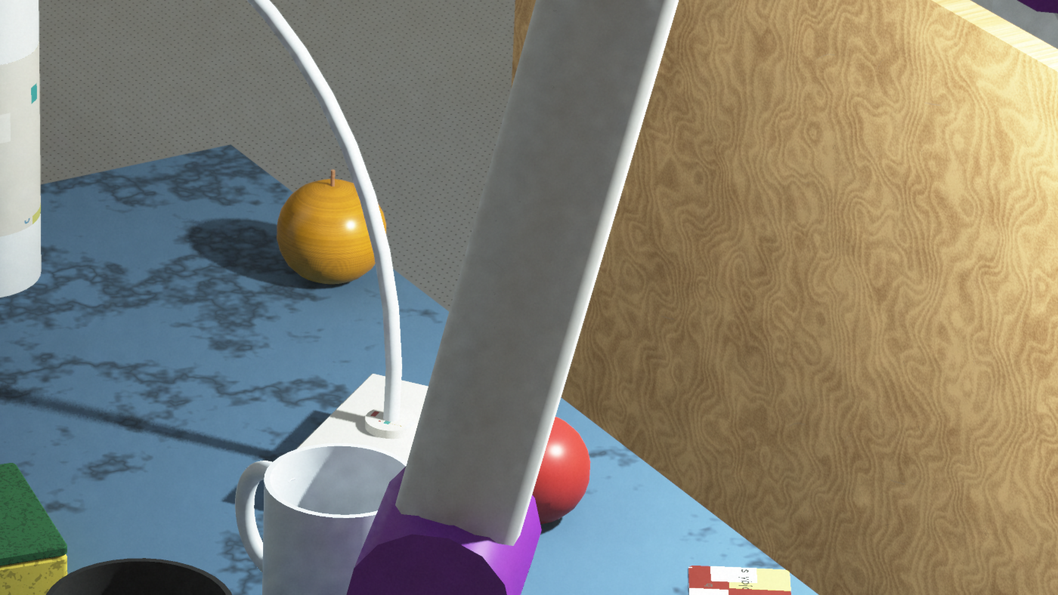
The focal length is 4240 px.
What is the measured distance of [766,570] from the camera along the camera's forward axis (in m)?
2.266

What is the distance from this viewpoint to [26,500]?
2241mm

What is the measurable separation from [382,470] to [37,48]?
442 mm

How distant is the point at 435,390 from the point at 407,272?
256.8 cm

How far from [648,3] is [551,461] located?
0.493 metres

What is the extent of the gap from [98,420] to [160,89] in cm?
254.4

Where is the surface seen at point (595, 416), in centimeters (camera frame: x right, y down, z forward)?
(4.4, 8.0, 284.9)

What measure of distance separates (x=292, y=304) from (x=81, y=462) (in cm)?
23.1

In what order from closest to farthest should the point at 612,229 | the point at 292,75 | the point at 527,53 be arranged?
the point at 527,53
the point at 612,229
the point at 292,75

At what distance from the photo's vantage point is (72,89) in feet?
16.059

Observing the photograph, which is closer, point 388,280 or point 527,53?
point 527,53

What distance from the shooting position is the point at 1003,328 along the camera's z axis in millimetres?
2433

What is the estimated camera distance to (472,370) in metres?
1.914

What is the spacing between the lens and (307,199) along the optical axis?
2.529 metres

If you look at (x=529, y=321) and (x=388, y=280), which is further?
(x=388, y=280)

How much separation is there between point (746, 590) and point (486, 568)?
335mm

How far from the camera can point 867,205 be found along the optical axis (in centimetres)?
252.5

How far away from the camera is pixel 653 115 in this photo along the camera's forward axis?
270.8 centimetres

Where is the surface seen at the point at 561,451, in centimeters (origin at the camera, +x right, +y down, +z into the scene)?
(1.8, 8.3, 227.3)

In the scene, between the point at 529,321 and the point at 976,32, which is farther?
the point at 976,32

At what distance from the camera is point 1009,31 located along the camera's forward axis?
2391 mm

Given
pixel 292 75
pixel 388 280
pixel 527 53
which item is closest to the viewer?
pixel 527 53

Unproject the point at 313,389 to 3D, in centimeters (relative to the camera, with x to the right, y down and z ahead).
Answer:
(-12.3, 5.3, 243.2)
